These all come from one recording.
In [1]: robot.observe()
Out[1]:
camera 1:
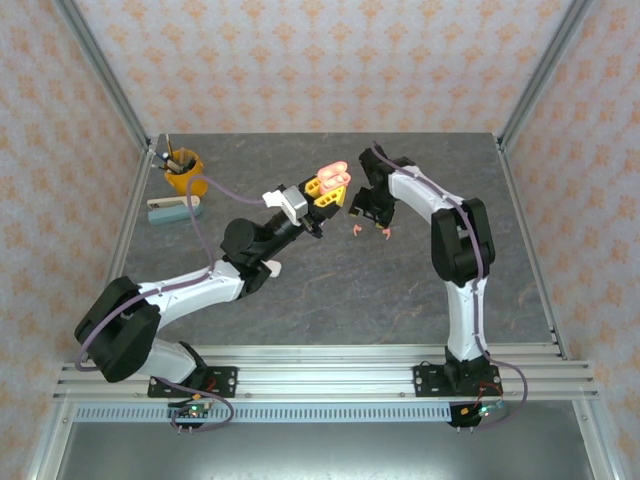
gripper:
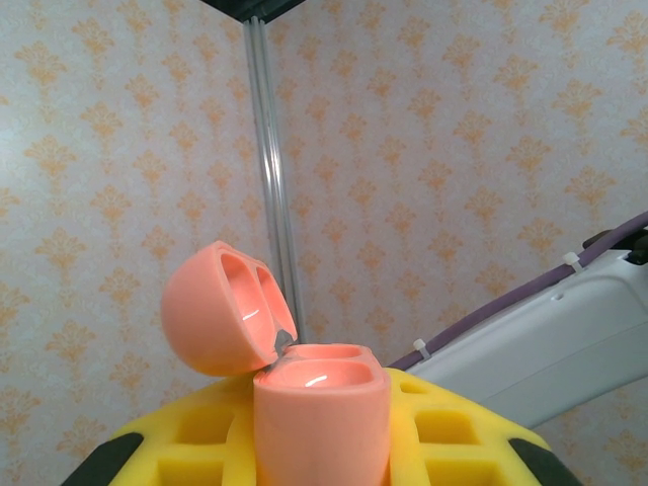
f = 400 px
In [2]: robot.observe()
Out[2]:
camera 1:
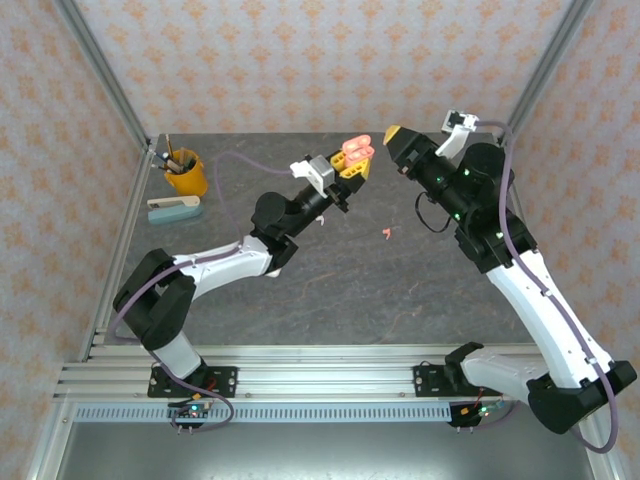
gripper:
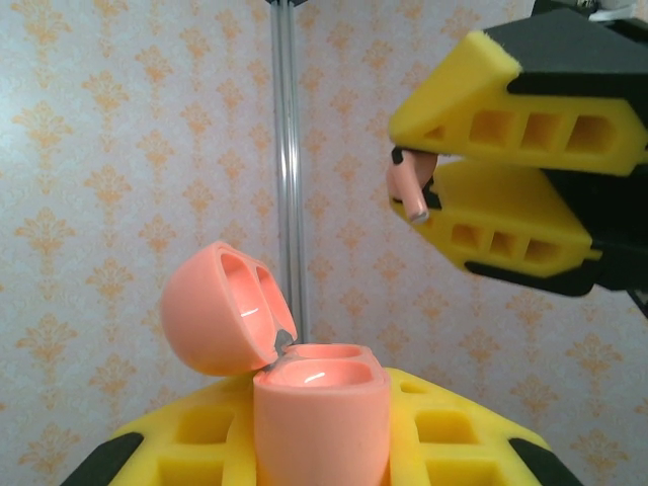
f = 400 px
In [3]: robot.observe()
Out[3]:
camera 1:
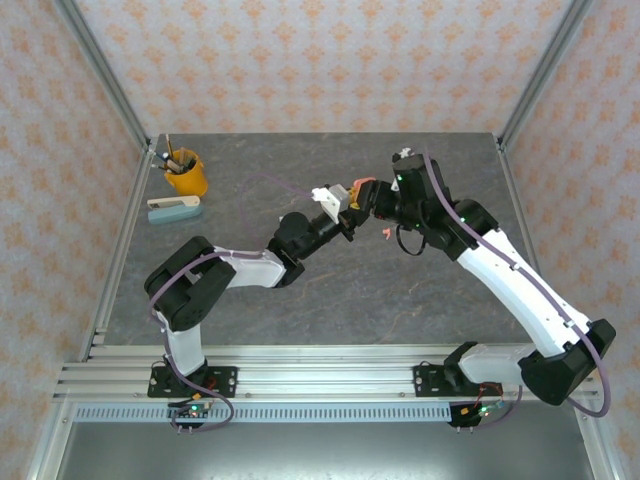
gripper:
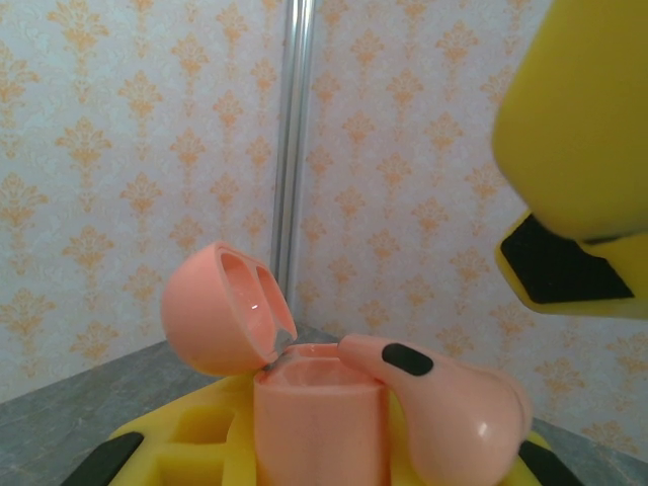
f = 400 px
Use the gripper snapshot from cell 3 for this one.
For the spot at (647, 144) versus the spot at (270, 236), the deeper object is the spot at (270, 236).
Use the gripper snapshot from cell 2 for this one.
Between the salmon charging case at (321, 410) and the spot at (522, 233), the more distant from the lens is the spot at (522, 233).
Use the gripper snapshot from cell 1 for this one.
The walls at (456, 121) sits 64 cm from the camera.
